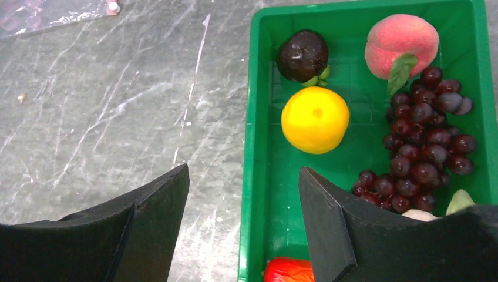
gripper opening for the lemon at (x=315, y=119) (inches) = 2.9
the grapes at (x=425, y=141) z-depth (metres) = 0.265
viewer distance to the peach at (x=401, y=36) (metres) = 0.259
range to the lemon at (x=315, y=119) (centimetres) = 26.6
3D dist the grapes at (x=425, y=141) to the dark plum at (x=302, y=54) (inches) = 6.4
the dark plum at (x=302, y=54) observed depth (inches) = 11.5
